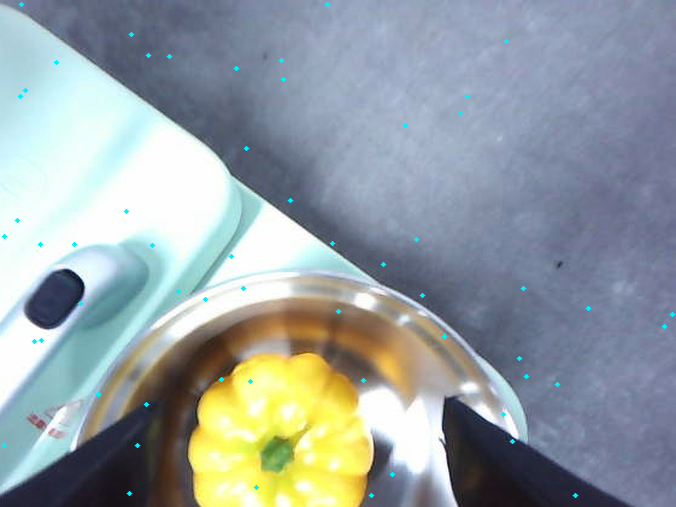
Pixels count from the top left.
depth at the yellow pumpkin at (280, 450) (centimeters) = 21.3
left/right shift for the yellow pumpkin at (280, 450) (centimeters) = 0.9 to the left
